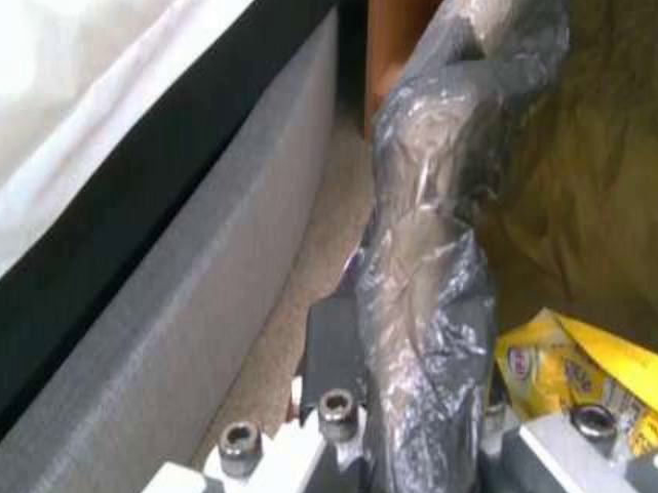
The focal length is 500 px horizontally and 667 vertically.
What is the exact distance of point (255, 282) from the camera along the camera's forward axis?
60.5 cm

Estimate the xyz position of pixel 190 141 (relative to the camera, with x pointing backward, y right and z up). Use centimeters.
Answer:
(-48.8, -13.1, 7.4)

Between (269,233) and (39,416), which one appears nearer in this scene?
(39,416)

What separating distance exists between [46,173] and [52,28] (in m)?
0.07

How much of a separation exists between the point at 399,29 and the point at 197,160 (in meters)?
0.48

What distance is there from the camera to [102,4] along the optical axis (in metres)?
0.28

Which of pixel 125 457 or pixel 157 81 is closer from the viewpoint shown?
pixel 157 81

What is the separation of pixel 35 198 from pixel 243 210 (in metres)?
0.26

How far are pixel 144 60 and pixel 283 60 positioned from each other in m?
0.32

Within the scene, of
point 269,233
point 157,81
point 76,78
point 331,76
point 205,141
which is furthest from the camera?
point 331,76

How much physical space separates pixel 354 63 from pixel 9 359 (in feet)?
2.22

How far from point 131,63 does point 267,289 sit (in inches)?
14.04

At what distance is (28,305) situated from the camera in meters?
0.36

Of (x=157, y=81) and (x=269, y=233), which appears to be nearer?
(x=157, y=81)

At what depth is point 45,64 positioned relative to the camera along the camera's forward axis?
26.1cm

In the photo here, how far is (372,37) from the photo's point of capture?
77.5 cm

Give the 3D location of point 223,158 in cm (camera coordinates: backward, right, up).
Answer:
(-55.1, -11.3, 7.1)

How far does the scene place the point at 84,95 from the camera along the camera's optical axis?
29.8 centimetres

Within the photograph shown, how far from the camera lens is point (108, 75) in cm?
30.8

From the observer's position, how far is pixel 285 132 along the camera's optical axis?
1.983ft

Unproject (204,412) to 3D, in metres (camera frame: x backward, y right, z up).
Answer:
(-0.569, -0.139, -0.140)

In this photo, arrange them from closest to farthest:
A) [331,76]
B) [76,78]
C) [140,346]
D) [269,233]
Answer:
[76,78]
[140,346]
[269,233]
[331,76]

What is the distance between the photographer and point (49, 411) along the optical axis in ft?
1.29
